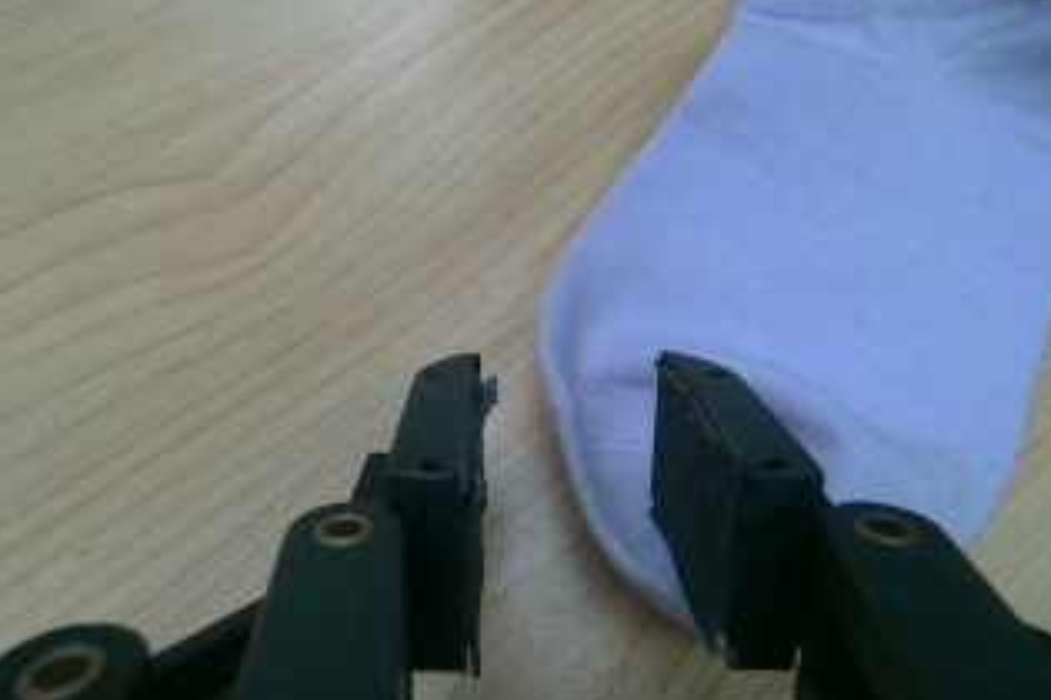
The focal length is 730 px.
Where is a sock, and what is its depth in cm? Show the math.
Position in the image: (825, 245)
Endpoints: (635, 167), (1041, 347)
Apparent size = sqrt((1041 - 635)^2 + (347 - 167)^2) = 444 px
Actual size ≈ 8.1 cm
Distance from the camera = focal length * actual size / apparent size = 730 * 8.1 / 444 = 13.3 cm
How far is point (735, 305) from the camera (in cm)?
12.4
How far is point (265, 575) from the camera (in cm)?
11.4
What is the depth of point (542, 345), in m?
0.113
